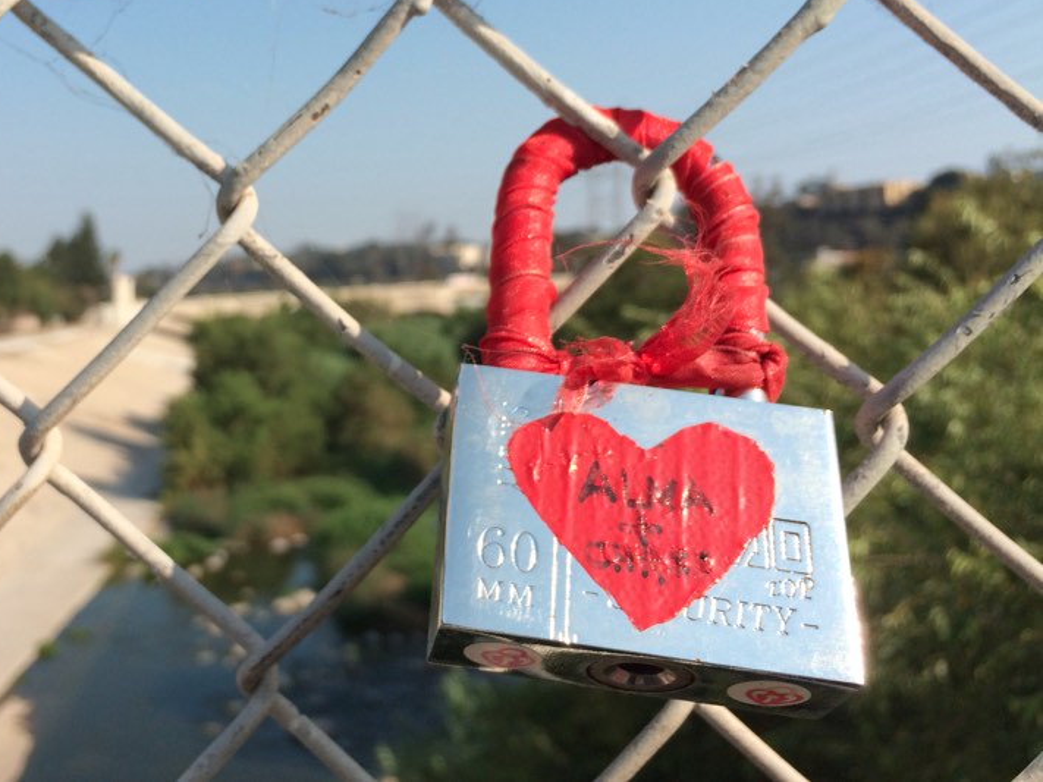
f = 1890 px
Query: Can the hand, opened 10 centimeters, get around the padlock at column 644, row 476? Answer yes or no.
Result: Yes.
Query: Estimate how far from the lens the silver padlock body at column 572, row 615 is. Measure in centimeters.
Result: It's 26.8 centimeters away.
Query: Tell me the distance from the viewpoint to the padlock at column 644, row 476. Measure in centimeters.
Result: It's roughly 27.6 centimeters from the lens.
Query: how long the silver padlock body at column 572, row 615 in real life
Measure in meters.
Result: Somewhere around 0.061 meters.
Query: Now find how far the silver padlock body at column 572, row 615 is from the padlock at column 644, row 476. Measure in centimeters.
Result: Close to 2.4 centimeters.
